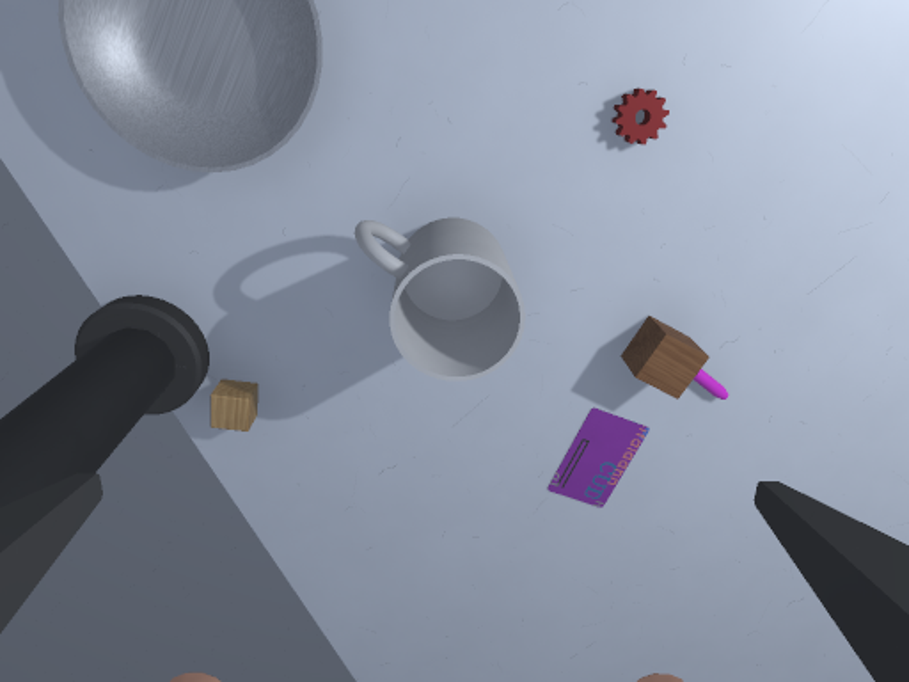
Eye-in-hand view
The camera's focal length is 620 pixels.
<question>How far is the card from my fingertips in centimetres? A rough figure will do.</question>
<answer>44 centimetres</answer>
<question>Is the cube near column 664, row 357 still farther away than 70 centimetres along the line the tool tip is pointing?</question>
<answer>no</answer>
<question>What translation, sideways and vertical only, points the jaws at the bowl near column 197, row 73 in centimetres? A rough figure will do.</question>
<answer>15 centimetres to the left, then 8 centimetres up</answer>
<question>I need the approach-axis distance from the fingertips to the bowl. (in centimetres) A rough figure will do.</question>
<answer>34 centimetres</answer>
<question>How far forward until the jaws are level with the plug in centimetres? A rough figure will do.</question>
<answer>35 centimetres</answer>
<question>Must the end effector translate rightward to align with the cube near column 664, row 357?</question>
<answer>yes</answer>
